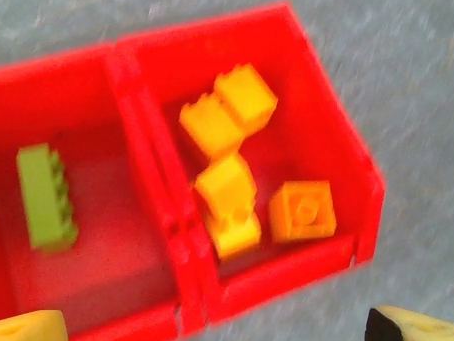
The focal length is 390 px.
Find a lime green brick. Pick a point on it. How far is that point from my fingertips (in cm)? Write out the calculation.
Where the fingertips would meet: at (213, 328), depth ≈ 9.4 cm
Lime green brick: at (46, 196), depth ≈ 24.8 cm
Forward = object depth - fingertip depth = 24.8 - 9.4 = 15.4 cm
Right of the fingertips ≈ -10.3 cm
Down from the fingertips ≈ -2.6 cm
Total distance = √(forward² + right² + down²) = √(15.4² + (-10.3)² + (-2.6)²) = 18.7 cm
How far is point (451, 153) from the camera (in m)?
0.34
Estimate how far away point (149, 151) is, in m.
0.22
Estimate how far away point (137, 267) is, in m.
0.27
